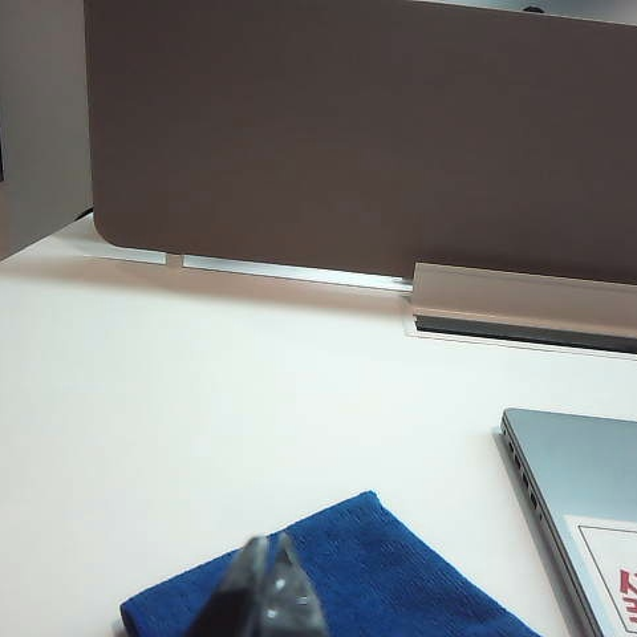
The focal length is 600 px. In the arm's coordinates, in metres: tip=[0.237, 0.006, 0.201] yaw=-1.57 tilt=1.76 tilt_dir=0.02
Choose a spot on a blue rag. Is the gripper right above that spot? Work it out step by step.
Blue rag: pixel (370, 577)
Where the gripper would land: below the image
Offset right in the image ≈ 0.043 m
Offset up in the image ≈ 0.181 m
Image right, in the arm's axes = (cos(yaw), sin(yaw)) = (cos(-1.57), sin(-1.57)) = (0.001, -1.000)
Image up, in the arm's axes = (-sin(yaw), cos(yaw)) = (1.000, 0.001)
Move = offset right * image right + offset up * image up = 0.043 * (0.001, -1.000) + 0.181 * (1.000, 0.001) = (0.181, -0.043) m
New position = tip + move = (0.237, 0.006) + (0.181, -0.043) = (0.418, -0.037) m
Distance to move = sqrt(0.181^2 + (-0.043)^2) = 0.186 m
Lined up (within 0.02 m)? 0.186 >= 0.02, so no
